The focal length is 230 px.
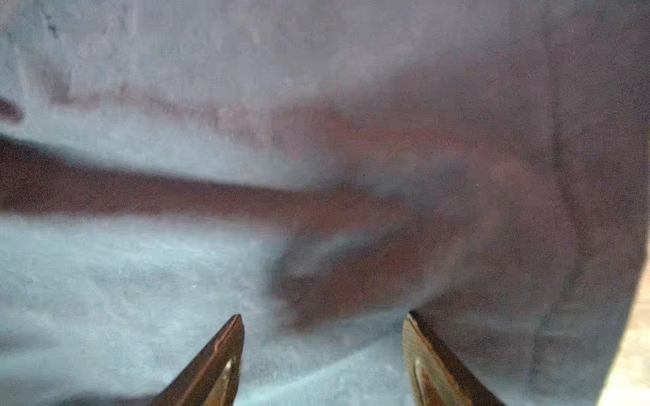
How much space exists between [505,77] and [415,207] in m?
0.047

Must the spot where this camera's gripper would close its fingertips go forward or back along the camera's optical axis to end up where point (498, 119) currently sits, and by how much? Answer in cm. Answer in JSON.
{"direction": "back", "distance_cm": 2.0}

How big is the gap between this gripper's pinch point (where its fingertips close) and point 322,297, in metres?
0.012

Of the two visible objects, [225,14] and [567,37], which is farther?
[225,14]

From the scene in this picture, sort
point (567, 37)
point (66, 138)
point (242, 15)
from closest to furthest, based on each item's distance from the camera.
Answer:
point (567, 37), point (242, 15), point (66, 138)

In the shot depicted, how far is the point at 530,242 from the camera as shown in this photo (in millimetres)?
78

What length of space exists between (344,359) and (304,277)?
0.041m

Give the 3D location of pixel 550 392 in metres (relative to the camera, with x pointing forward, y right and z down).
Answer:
(0.085, 0.086, 0.068)

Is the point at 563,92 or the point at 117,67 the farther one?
the point at 117,67

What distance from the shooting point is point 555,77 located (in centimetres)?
6.9

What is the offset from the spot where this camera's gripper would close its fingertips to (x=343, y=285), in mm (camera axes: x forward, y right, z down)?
(5, 11, -15)

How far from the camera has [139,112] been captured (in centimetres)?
10.7

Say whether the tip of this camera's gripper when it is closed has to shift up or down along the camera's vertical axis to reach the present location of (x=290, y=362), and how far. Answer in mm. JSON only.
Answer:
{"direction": "down", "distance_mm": 27}

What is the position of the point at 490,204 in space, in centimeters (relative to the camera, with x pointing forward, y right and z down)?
(7.9, 5.9, 0.2)

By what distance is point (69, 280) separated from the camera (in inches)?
4.86

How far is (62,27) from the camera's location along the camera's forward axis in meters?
0.113

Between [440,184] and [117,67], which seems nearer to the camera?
[440,184]

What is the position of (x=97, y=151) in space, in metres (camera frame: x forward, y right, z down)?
(0.114, -0.111, -0.022)

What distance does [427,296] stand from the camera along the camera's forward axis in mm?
91

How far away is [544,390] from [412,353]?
5.1cm

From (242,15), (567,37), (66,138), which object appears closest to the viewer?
(567,37)

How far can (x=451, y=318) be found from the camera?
9.0cm

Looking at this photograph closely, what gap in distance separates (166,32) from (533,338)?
7.36 inches

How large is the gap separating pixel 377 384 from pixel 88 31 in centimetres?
20.7

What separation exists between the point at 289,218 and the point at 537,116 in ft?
0.301

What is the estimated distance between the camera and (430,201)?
8.4 cm

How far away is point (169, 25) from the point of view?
0.099 m
